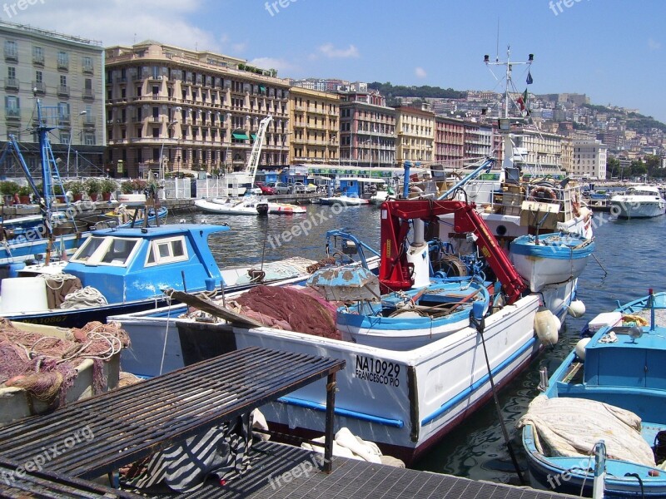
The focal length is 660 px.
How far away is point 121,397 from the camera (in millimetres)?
5516

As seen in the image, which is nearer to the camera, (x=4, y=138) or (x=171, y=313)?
(x=171, y=313)

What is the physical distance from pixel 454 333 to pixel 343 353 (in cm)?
200

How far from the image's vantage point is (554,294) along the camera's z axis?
15883 millimetres

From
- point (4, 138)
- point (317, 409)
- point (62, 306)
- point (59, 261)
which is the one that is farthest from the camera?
point (4, 138)

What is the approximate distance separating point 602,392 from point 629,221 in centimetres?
6043

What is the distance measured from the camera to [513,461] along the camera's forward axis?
9.73m

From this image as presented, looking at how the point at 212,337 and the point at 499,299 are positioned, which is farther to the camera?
the point at 499,299

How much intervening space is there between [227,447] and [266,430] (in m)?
1.73

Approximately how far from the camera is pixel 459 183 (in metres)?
15.6

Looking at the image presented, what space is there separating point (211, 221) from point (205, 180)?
1883 cm

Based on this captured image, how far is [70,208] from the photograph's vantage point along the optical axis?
1086 inches

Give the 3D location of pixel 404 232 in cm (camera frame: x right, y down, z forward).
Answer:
(151, -36, 1389)

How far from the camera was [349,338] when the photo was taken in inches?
410

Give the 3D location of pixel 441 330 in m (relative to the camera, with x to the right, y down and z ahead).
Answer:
(1.71, 1.28, 10.34)

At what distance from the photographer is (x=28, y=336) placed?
25.2ft

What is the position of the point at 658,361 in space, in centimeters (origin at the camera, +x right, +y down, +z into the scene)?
(510, 176, 1027)

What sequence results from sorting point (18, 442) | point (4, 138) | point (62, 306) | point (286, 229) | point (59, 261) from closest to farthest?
point (18, 442)
point (62, 306)
point (59, 261)
point (286, 229)
point (4, 138)

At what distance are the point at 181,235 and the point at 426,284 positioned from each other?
581 cm

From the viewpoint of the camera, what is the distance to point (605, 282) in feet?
87.9

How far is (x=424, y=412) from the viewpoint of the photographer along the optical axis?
917 centimetres

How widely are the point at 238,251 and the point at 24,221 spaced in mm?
10725
